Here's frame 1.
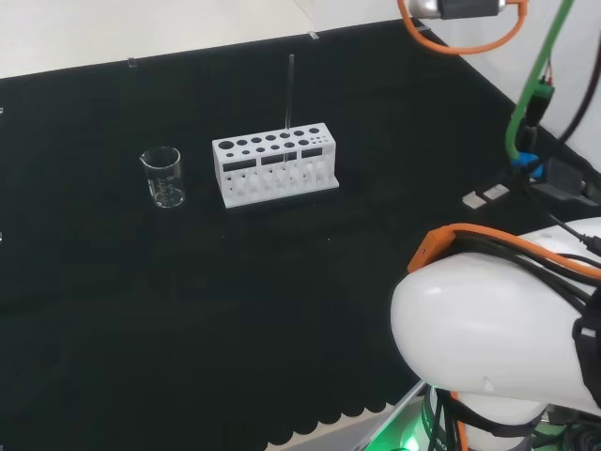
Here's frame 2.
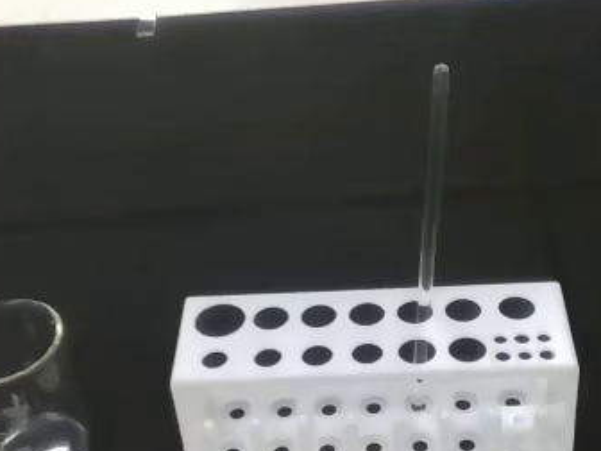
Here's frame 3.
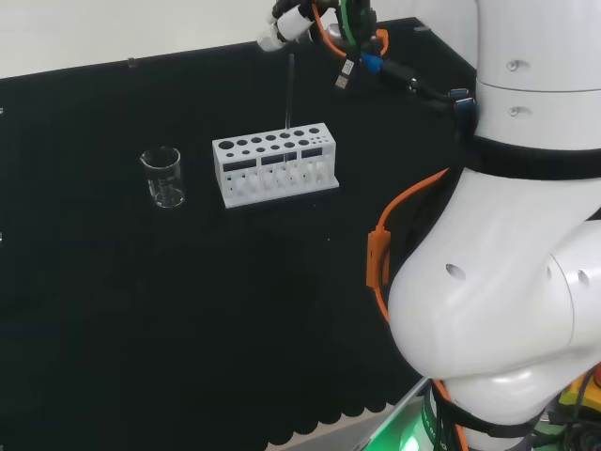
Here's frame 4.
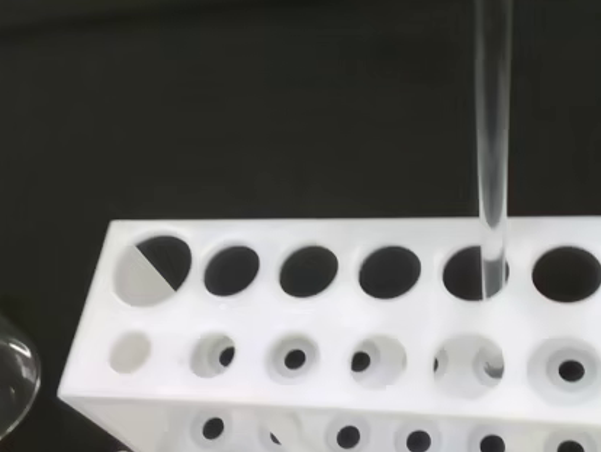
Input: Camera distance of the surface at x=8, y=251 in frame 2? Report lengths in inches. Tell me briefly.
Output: Around 34.0 in.
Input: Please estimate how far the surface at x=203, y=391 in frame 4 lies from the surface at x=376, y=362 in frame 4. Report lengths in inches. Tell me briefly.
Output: roughly 3.9 in
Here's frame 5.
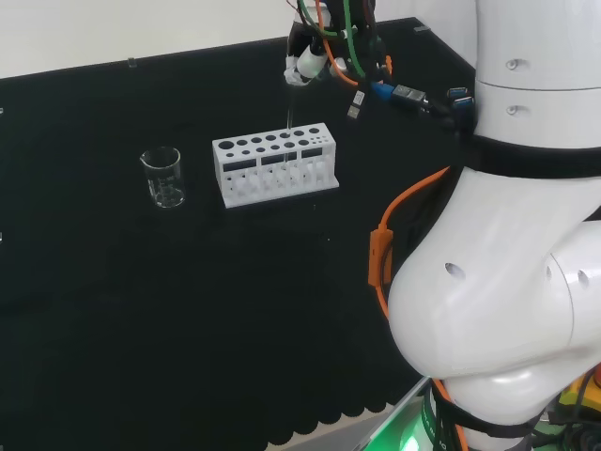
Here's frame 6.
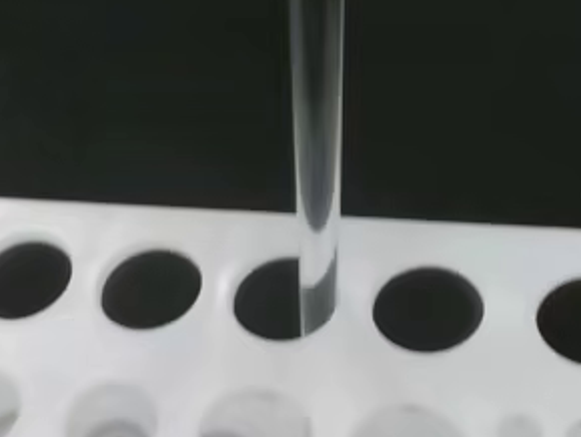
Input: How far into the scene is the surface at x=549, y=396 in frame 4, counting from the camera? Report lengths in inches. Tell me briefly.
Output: Estimated at 10.2 in.
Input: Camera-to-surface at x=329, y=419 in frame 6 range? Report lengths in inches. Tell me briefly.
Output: Depth: 8.9 in.
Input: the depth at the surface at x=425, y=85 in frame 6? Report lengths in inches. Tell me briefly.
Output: Around 15.6 in.
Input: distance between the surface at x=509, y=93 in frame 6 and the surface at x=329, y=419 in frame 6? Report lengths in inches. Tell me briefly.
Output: About 7.5 in.
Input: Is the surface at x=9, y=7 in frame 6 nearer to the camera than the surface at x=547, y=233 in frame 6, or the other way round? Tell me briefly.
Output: Going with the surface at x=547, y=233 in frame 6.
